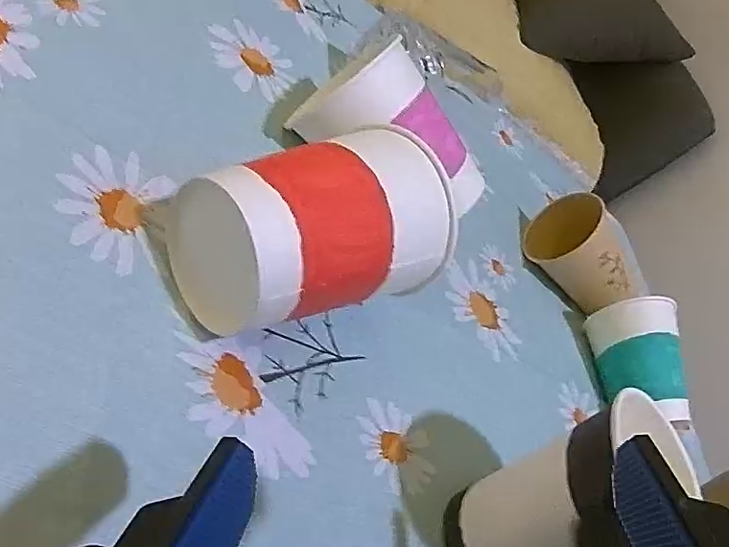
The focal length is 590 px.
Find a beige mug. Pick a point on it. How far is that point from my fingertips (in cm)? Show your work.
Where the fingertips would meet: pixel (437, 449), depth: about 13.1 cm
Beige mug: pixel (576, 238), depth: about 44.5 cm
Ahead = object depth - fingertip depth = 44.5 - 13.1 = 31.4 cm
Right of the fingertips: about 10.6 cm
Down from the fingertips: about -7.8 cm
Total distance = sqrt(ahead^2 + right^2 + down^2) = sqrt(31.4^2 + 10.6^2 + (-7.8)^2) = 34.0 cm
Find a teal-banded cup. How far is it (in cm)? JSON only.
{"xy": [635, 338], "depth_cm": 40.4}
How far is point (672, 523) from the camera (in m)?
0.089
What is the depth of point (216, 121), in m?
0.254
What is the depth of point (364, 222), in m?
0.198
